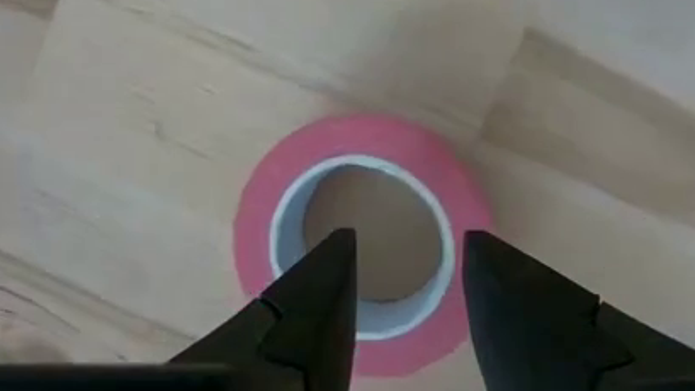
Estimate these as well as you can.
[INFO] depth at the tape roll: 12.5 cm.
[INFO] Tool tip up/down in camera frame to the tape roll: Down.
